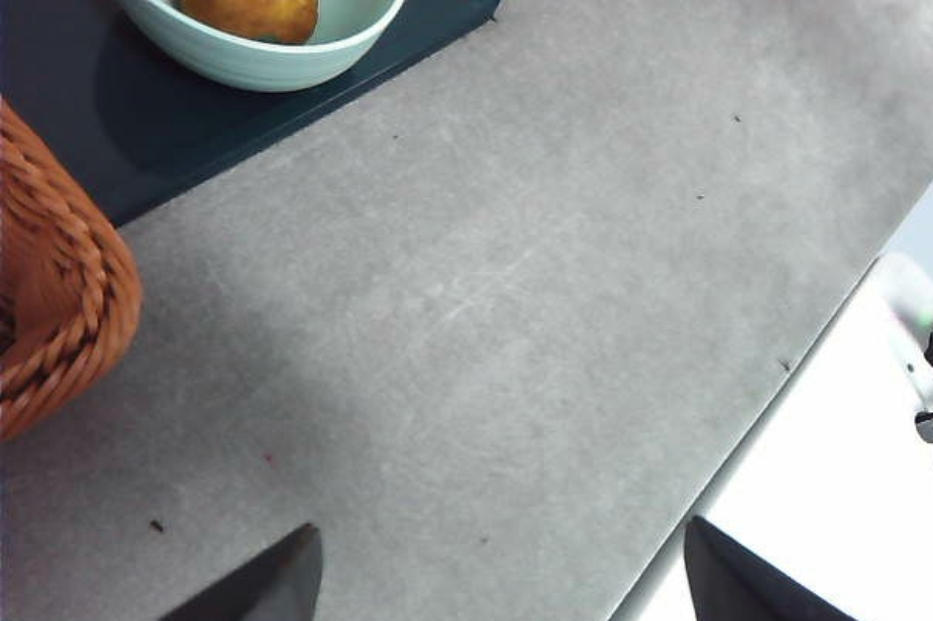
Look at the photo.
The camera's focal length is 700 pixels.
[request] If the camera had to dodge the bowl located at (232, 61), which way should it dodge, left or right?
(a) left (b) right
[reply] (b)
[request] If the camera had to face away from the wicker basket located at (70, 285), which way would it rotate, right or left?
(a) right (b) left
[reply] (a)
